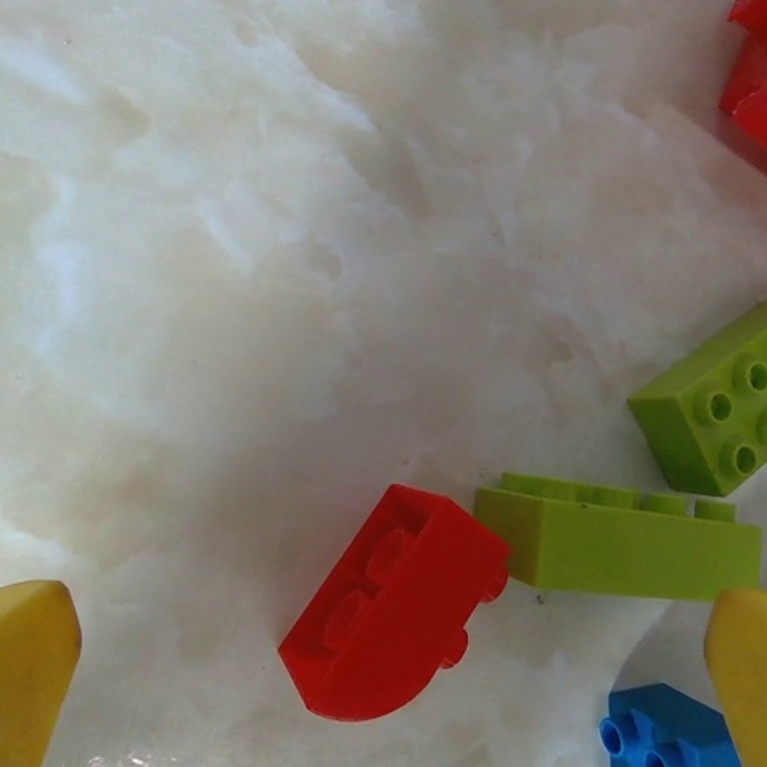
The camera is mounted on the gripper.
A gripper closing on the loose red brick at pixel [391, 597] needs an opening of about 4.7 centimeters.
